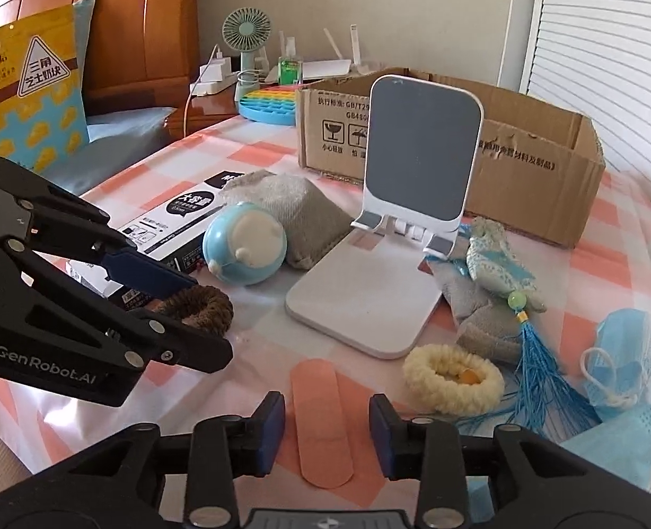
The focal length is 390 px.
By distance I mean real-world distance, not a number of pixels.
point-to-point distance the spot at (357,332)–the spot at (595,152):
9.9 inches
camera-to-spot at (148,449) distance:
2.8 inches
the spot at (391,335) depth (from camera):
7.6 inches
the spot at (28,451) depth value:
5.3 inches
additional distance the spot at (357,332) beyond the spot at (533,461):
5.0 inches
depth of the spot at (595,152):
10.3 inches
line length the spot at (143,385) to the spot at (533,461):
6.6 inches
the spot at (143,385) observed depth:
6.6 inches
